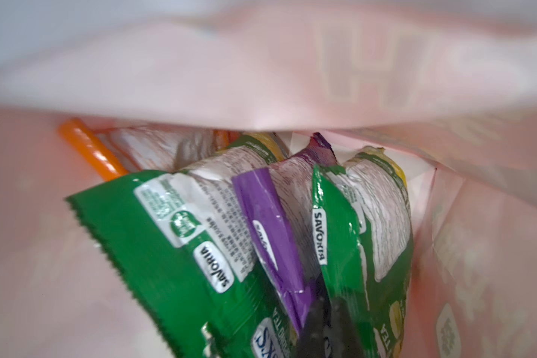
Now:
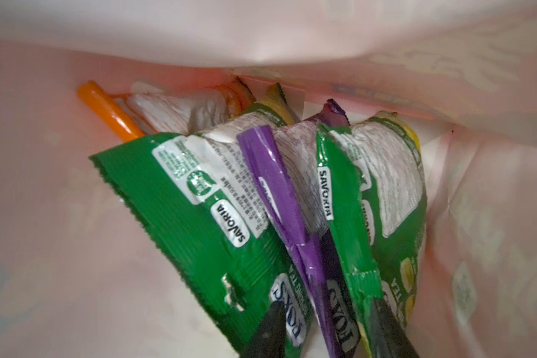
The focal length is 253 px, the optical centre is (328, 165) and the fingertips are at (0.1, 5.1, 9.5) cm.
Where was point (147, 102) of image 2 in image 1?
[132, 137]
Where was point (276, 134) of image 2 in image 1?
[270, 175]
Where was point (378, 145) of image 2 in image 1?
[372, 186]
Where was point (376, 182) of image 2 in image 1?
[370, 226]
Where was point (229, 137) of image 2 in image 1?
[217, 175]
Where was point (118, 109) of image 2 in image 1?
[101, 145]
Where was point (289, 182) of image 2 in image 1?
[289, 227]
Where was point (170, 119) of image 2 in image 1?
[155, 156]
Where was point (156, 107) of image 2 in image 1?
[141, 142]
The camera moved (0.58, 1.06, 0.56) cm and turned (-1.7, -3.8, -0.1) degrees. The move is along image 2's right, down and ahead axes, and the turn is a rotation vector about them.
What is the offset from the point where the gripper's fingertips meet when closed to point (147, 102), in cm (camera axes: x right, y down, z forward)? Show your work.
Same point in image 1: (132, 137)
Lens distortion: small, but non-square pixels can throw off triangulation
Depth ≈ 13.2 cm
Right of the camera ≈ -9.5 cm
Down from the camera ≈ -3.1 cm
Offset = (right, down, depth) - fingertips = (-9.5, -3.1, 13.2) - (0.1, 5.1, 9.5) = (-9.6, -8.2, 3.7) cm
Is that point where the fingertips would close? no
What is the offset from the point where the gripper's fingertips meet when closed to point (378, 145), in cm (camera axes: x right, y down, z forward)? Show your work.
Same point in image 1: (372, 186)
Lens distortion: small, but non-square pixels can throw off triangulation
Depth ≈ 12.3 cm
Right of the camera = (x - centre x) * depth / focal length = (378 - 328) * 12.3 / 253 = 2.4 cm
Down from the camera = (y - centre y) * depth / focal length = (145 - 165) * 12.3 / 253 = -1.0 cm
Offset = (right, down, depth) - fingertips = (2.4, -1.0, 12.3) - (0.1, 5.1, 9.5) = (2.3, -6.1, 2.8) cm
Is that point where the fingertips would close? no
